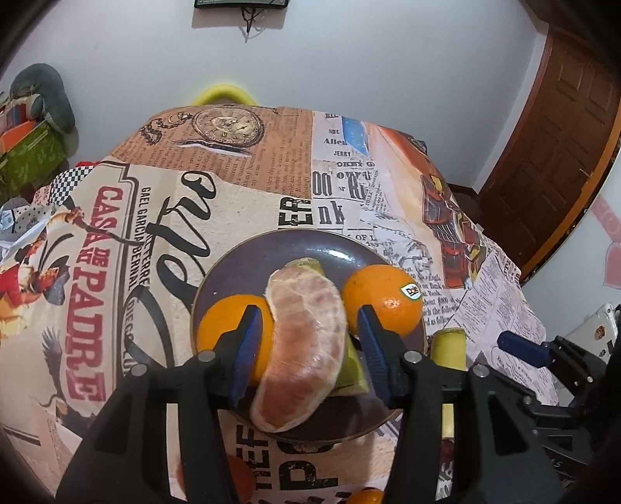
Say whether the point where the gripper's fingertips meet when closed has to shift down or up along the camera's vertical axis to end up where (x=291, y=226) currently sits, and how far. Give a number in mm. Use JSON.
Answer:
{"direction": "up", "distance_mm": 63}

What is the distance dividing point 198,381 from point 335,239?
0.195 m

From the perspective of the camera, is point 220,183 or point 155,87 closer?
point 220,183

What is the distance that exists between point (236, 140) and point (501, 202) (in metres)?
2.111

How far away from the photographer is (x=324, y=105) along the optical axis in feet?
3.528

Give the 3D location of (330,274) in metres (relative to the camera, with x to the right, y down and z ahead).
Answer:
(0.018, 0.022, 0.219)

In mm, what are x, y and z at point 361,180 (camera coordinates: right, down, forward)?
(83, -113, 372)

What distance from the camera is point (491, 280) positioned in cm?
26.9

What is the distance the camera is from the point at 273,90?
0.954 m

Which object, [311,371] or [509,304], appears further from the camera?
[509,304]

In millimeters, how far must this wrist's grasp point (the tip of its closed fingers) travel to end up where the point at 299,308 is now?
10

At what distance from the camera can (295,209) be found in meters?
0.305

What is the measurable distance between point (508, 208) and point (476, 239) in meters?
1.812

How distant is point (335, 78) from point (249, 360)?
1267 mm

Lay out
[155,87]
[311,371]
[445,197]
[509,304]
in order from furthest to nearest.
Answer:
1. [155,87]
2. [445,197]
3. [509,304]
4. [311,371]

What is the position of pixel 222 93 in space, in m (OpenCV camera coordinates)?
(-0.404, -0.718, 0.866)

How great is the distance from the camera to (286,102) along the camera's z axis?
102.2 centimetres

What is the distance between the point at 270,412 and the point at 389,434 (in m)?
0.104

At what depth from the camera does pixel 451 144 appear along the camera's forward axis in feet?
4.617

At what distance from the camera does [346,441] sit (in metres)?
0.129

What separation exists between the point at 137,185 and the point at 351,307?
292 mm

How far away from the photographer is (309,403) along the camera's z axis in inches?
4.28

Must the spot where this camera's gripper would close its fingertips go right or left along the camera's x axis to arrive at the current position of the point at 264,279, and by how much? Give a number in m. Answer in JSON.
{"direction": "left", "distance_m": 0.040}

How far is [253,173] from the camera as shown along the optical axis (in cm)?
32.4

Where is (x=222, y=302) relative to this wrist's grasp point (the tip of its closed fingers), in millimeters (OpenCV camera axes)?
(-56, -1, 13)

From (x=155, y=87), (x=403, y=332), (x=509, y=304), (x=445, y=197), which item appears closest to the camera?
(x=403, y=332)
